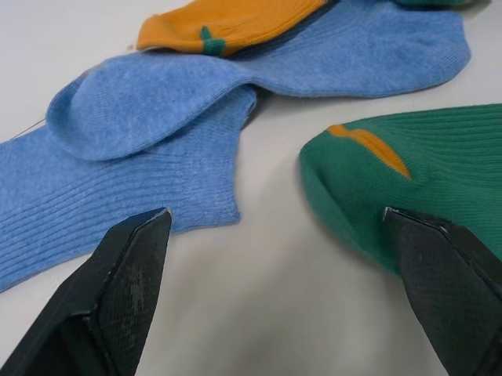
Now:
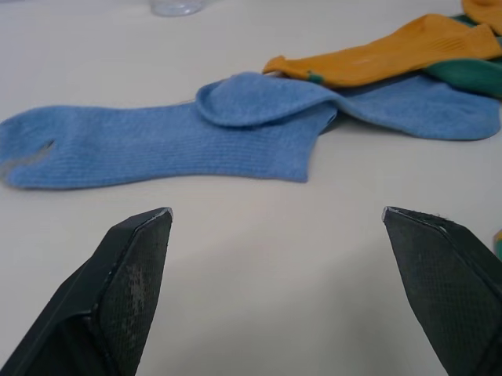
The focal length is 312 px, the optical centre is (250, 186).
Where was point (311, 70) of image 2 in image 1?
[206, 26]
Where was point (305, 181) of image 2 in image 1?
[238, 221]
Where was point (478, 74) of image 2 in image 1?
out of view
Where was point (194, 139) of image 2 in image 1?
[63, 196]
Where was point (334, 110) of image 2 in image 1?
[252, 94]
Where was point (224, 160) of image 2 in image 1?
[116, 222]
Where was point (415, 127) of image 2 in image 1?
[365, 85]
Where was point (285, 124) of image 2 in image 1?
[188, 132]
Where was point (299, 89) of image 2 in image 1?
[193, 72]
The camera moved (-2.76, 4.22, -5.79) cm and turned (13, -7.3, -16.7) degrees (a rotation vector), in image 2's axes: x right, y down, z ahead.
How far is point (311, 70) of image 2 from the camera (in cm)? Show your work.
In image 1: (206, 26)
Lens distortion: small
Without the rotation = (206, 26) rotated by (-13, 7.3, 16.7) degrees = (282, 107)
Parallax in y = 107 - 70 = 37 px
Pixels from centre = 107 - 186 = -79 px
Depth = (focal length * move down - pixels from centre * move ahead) / parallax = (312 * 4.22 - (-79) * (-5.79)) / 37 = (1316.64 - 457.41) / 37 = 859.23 / 37 = 23.2 cm
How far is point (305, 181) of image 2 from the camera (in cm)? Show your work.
In image 1: (238, 221)
Lens distortion: small
Without the rotation = (238, 221) rotated by (-13, 7.3, 16.7) degrees = (257, 296)
Parallax in y = 296 - 181 = 115 px
Pixels from centre = 296 - 186 = 110 px
Depth = (focal length * move down - pixels from centre * move ahead) / parallax = (312 * 4.22 - 110 * (-5.79)) / 115 = (1316.64 - (-636.9)) / 115 = 1953.54 / 115 = 17.0 cm
